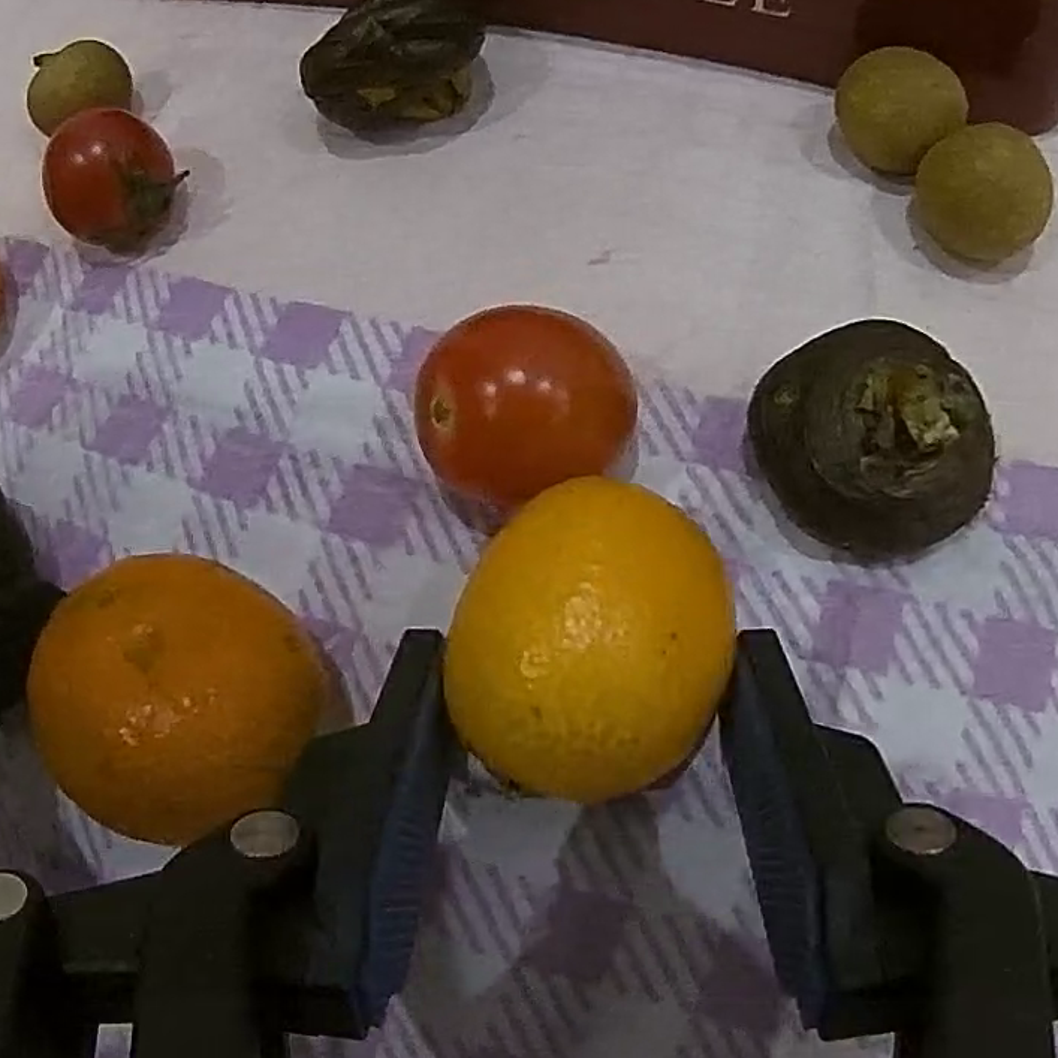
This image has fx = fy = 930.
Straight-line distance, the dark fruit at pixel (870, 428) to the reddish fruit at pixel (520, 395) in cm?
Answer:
4.8
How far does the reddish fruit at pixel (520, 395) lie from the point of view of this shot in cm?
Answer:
12.0
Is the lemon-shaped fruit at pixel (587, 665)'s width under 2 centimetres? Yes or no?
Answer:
No.
